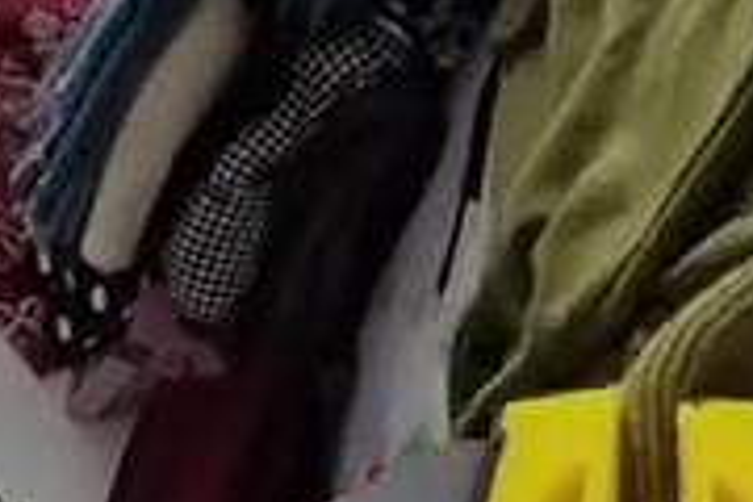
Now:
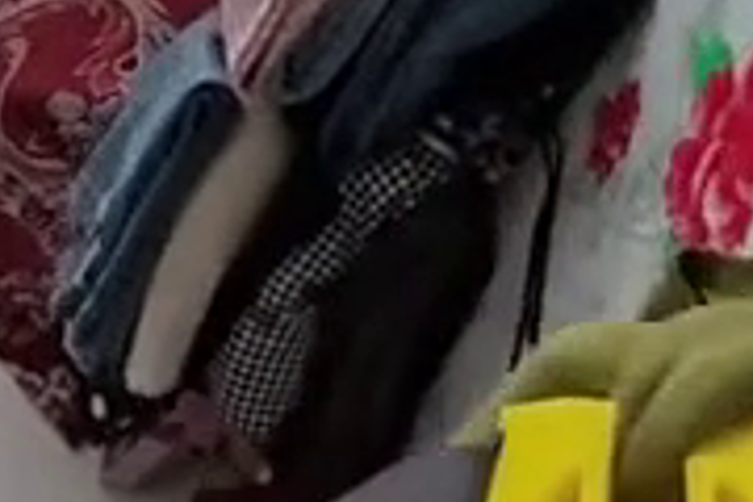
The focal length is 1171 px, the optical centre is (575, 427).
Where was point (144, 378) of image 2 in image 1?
[99, 252]
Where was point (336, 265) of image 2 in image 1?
[289, 144]
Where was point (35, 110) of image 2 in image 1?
[11, 29]
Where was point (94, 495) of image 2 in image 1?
[57, 416]
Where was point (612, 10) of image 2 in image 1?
out of view
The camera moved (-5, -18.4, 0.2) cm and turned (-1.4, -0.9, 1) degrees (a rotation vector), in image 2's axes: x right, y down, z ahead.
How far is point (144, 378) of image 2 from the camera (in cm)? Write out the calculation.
Same point in image 1: (99, 252)
Lens distortion: too large to triangulate
Estimated depth ≈ 144.4 cm
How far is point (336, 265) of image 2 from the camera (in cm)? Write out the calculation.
Same point in image 1: (289, 144)
Lens distortion: too large to triangulate
Estimated depth ≈ 143.6 cm
